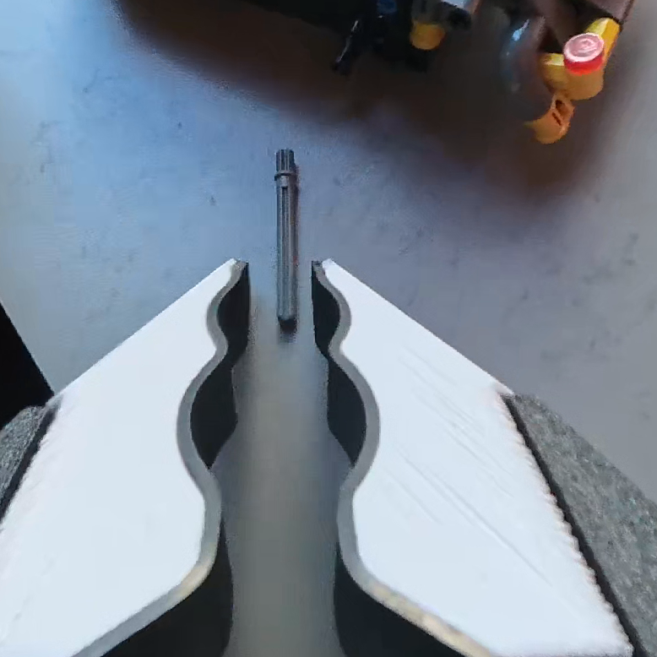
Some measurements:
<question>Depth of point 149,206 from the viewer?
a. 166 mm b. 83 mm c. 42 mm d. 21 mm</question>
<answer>a</answer>
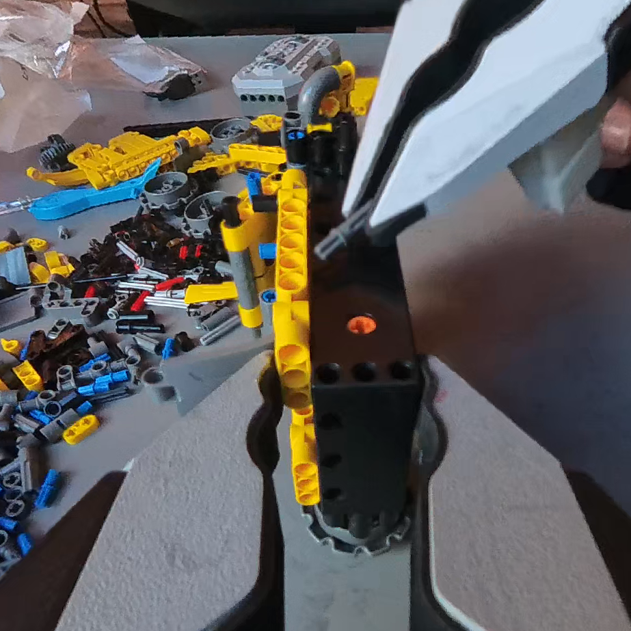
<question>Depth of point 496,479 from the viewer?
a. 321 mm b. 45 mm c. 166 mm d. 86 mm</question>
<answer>d</answer>
